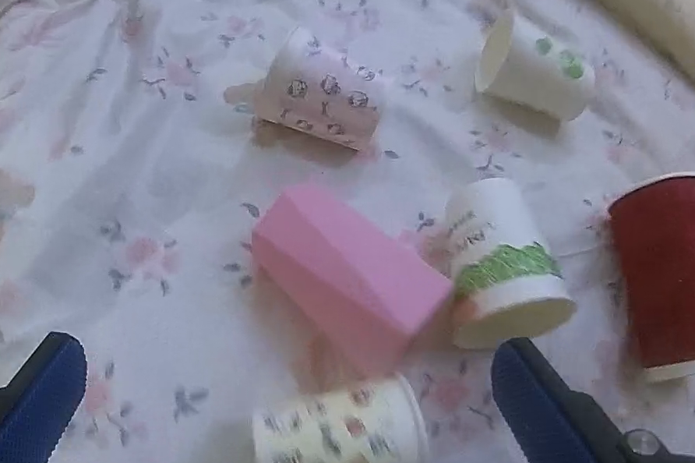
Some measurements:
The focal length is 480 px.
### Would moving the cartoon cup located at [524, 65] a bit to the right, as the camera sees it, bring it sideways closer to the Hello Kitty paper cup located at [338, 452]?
No

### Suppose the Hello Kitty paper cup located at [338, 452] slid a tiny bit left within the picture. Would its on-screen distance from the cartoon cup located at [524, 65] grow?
Yes

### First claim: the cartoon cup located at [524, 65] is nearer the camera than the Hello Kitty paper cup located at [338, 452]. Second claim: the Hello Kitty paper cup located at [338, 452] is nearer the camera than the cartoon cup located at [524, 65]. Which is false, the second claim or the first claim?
The first claim

